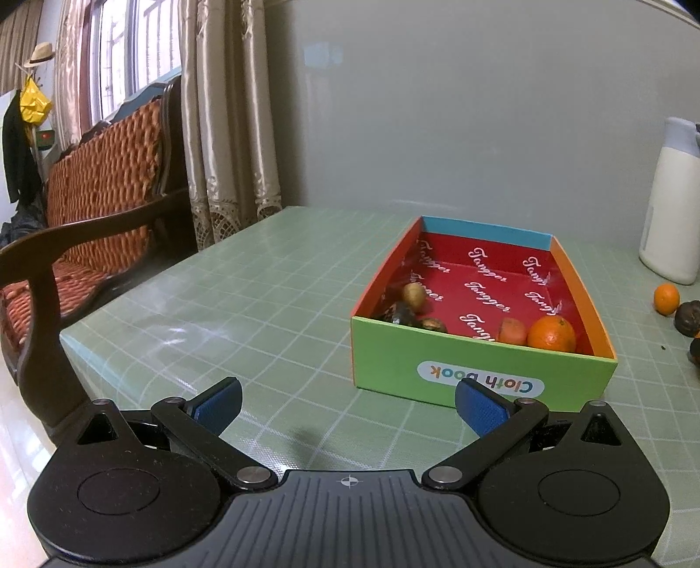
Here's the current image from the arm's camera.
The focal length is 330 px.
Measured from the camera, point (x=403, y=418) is 19.0 centimeters away.
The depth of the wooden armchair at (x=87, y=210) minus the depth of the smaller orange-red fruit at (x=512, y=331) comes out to 69.6 centimeters.
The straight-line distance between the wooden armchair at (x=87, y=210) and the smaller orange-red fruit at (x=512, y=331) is 137.5 centimeters.
